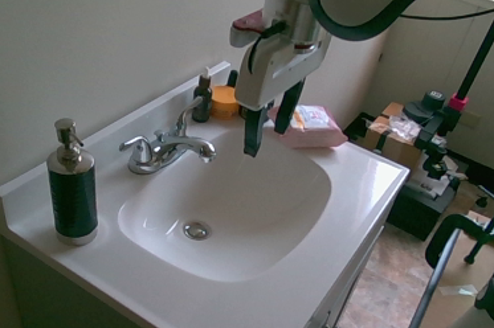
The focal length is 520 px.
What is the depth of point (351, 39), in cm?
52.7
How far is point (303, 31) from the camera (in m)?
0.627
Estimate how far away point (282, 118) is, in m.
0.791
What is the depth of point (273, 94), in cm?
67.0
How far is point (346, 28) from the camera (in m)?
0.513
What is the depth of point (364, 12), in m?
0.495
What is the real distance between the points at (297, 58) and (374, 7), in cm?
20.2
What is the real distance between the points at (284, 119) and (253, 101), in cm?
16.5
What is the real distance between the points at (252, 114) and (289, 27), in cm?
12.2
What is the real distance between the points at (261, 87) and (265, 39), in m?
0.056
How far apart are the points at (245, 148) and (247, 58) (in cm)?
15.4
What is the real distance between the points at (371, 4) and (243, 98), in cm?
19.9
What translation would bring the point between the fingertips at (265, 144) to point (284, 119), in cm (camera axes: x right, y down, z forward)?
2.9, -3.9, 0.8
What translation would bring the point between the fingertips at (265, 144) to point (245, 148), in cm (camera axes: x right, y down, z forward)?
-3.1, 1.1, -3.9
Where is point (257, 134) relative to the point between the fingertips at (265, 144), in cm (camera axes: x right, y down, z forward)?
-1.6, -0.5, -7.1
